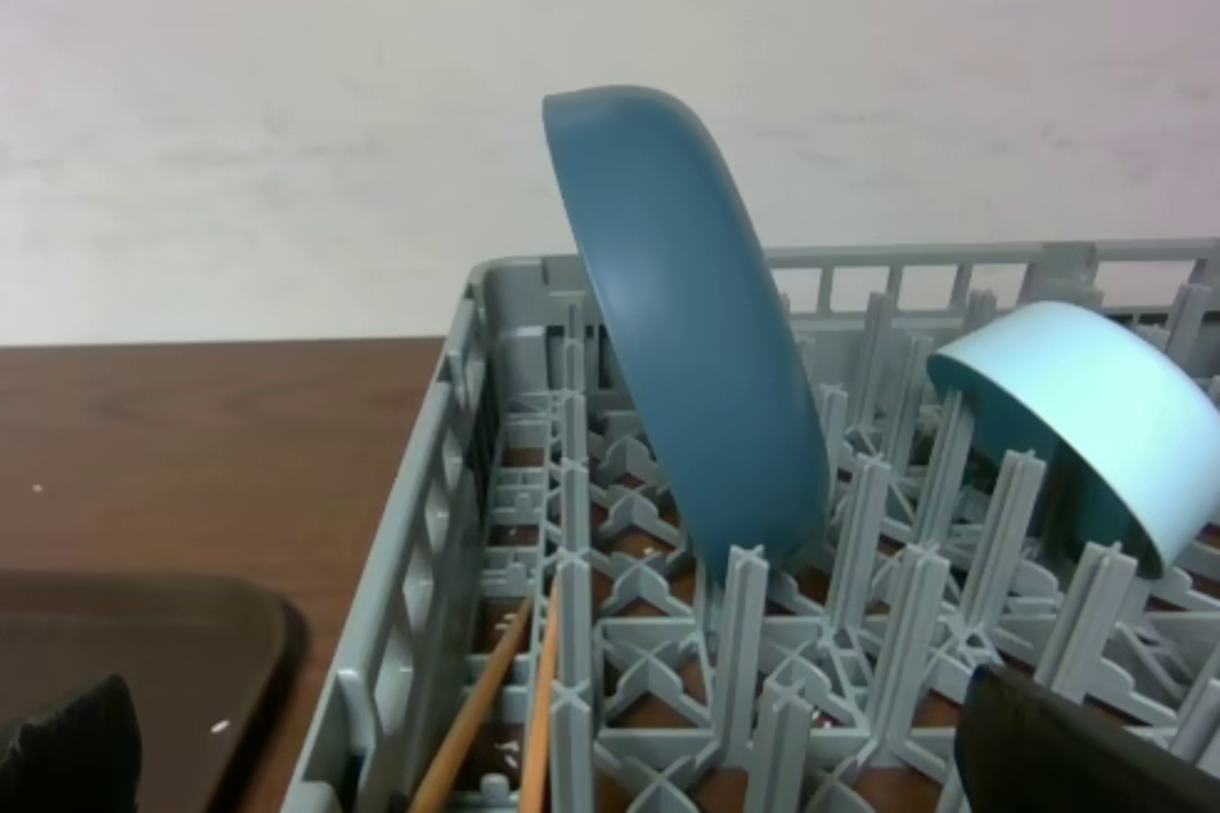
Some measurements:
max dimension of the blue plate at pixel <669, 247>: 6 inches
